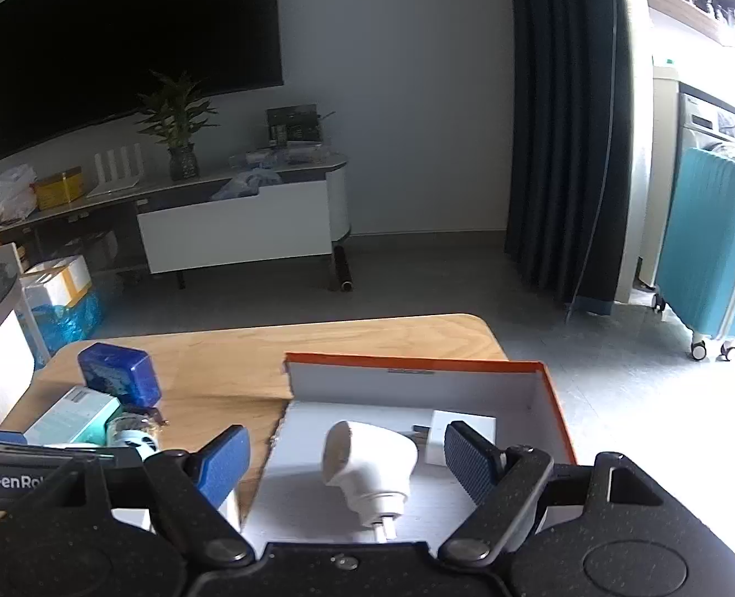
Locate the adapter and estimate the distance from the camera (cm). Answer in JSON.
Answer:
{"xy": [372, 461], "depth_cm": 24.9}

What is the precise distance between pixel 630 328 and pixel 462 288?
61.7cm

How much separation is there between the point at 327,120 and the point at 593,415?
4.383 feet

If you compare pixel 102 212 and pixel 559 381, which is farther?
pixel 102 212

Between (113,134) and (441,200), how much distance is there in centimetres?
139.2

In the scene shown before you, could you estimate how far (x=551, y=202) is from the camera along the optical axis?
1.243 meters

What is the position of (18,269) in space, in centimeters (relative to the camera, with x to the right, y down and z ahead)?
(-130.0, -14.1, 114.0)

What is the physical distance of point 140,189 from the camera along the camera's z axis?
129.5cm

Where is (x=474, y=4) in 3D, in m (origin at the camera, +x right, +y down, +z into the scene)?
(0.430, -1.159, 1.278)

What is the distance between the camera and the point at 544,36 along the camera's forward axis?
42.39 inches

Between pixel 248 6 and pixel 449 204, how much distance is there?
1.140m

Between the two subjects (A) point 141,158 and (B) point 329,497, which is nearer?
(B) point 329,497

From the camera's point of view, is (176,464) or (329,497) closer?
(176,464)

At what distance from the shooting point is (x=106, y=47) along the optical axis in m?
1.168

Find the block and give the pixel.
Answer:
[438,441]

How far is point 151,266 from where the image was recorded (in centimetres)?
121.8

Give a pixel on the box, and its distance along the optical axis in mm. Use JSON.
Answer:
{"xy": [552, 397], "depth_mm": 297}

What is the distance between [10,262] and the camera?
1.112 metres

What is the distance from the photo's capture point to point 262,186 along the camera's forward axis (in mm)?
1181

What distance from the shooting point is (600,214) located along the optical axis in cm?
108.1
